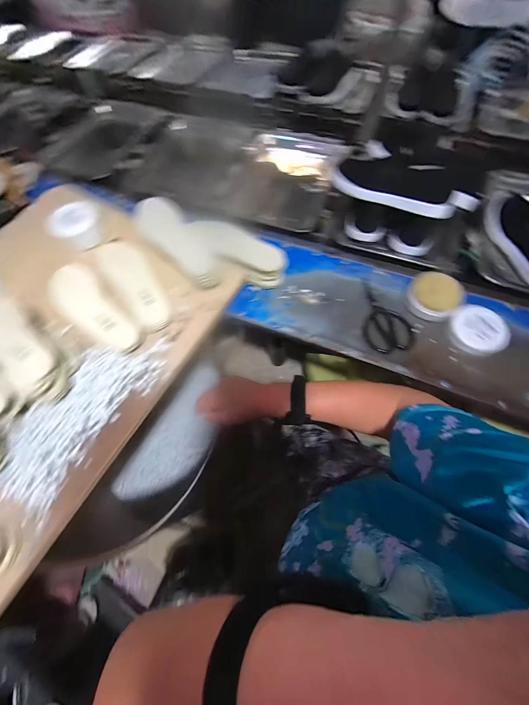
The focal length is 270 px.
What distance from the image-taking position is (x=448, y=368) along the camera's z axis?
1.828ft

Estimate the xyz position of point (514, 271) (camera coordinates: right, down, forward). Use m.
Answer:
(0.551, -0.179, 0.585)

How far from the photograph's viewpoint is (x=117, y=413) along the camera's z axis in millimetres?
486

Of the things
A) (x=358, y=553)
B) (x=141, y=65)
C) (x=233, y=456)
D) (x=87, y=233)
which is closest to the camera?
(x=358, y=553)

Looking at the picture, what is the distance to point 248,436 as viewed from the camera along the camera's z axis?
969 mm

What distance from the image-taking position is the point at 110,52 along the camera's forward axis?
1154 mm

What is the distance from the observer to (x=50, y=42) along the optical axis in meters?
1.16

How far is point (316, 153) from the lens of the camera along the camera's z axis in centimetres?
79.4

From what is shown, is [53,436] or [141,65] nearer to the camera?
[53,436]

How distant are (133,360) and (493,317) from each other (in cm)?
73.3

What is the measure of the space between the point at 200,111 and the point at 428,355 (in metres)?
1.21

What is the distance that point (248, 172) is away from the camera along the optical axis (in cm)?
76.8

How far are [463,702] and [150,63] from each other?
5.893 ft

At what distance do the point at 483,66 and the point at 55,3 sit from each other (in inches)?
85.23

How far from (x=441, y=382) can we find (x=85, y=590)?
1.16 m

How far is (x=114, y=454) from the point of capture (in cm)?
46.9

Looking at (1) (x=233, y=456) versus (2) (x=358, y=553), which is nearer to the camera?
(2) (x=358, y=553)

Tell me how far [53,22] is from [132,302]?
7.114 feet

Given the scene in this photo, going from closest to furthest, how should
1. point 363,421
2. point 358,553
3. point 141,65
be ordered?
point 358,553, point 363,421, point 141,65

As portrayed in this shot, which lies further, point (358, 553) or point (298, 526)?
point (298, 526)

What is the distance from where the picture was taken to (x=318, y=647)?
0.12m

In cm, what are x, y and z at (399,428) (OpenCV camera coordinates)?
(15.6, 8.8, 30.5)

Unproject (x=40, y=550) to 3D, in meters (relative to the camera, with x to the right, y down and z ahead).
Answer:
(-0.352, 0.311, 0.417)
